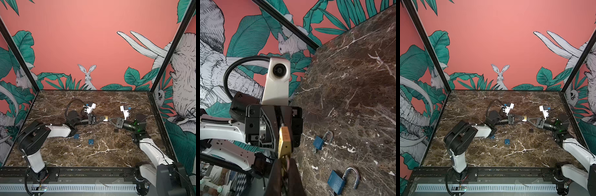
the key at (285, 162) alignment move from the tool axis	0.2 cm to the right / 1.0 cm up
